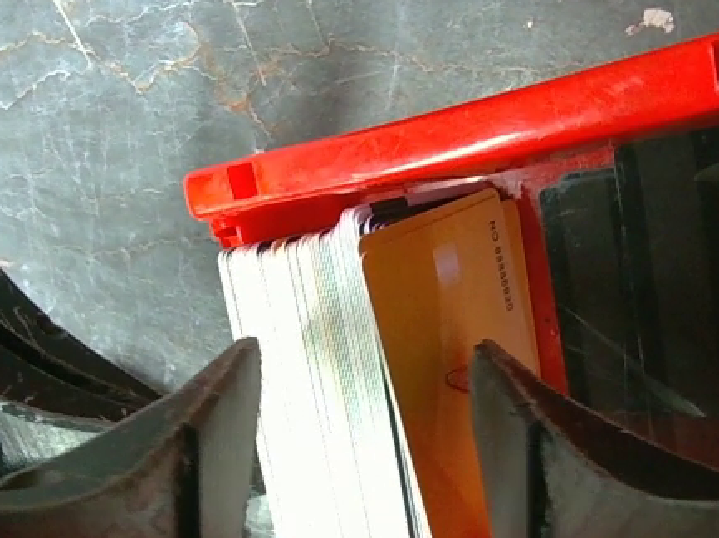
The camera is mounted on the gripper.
Input: Who's farther from the camera here, the spot at (27,125) or the spot at (600,298)? Reply in plain English.
Output: The spot at (27,125), by depth.
Input: What distance is the spot at (185,332) from the camera at? Round it. Reply in plain English.
Output: Looks like 0.27 m.
Input: Q: distance between the spot at (641,148) and the spot at (392,7)? Round it. Reply in plain English.
Output: I get 0.08 m.
Input: How far is the spot at (185,332) to the spot at (27,125)? Round it. Reply in plain English.
Output: That's roughly 0.12 m.
